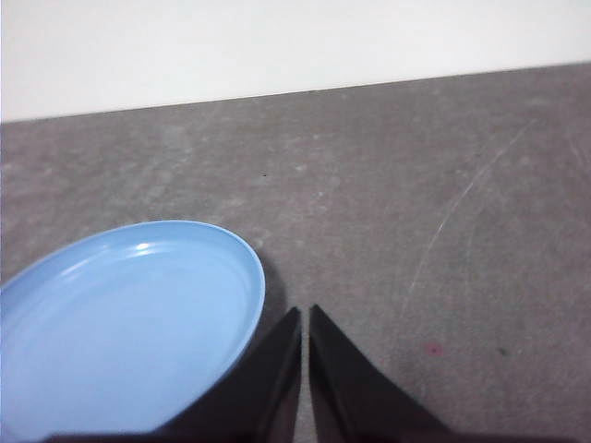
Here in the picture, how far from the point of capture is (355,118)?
56.2 cm

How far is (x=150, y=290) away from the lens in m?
0.312

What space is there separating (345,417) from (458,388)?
18.0 cm

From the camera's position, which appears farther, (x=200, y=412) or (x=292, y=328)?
(x=292, y=328)

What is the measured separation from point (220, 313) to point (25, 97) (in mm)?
648

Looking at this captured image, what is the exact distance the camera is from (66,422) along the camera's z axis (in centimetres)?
23.1

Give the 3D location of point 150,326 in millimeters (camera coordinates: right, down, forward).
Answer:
(-103, 72, 282)

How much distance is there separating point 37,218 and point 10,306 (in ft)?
0.558

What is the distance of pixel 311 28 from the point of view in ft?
2.066

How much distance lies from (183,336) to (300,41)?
0.516m

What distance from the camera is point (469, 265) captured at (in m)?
0.302

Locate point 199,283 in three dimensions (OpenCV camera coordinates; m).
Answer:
(-0.076, 0.047, 0.307)

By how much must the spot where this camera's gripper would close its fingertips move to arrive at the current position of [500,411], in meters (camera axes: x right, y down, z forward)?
(0.099, 0.067, 0.088)

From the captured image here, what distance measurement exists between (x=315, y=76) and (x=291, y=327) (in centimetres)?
62.2

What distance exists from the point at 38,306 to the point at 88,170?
26.6cm

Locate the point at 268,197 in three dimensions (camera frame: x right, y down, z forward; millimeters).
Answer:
(-35, -23, 417)

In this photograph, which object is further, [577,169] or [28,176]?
[28,176]

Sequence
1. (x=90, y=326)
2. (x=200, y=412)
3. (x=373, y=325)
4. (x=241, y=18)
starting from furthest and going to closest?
(x=241, y=18)
(x=90, y=326)
(x=373, y=325)
(x=200, y=412)

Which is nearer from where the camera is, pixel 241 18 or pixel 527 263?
pixel 527 263

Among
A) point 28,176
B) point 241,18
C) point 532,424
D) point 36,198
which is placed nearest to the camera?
point 532,424

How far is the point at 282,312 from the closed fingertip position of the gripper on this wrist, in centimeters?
16.6

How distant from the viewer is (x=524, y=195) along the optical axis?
1.204ft

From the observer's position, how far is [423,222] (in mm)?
351

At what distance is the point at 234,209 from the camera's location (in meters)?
0.404

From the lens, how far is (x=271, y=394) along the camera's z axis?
3.03 inches

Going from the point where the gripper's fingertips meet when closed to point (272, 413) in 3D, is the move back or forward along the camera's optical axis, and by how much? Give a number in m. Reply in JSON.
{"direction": "back", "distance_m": 0.046}

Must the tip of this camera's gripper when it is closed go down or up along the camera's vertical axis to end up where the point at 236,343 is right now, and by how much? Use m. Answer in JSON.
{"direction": "down", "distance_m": 0.044}
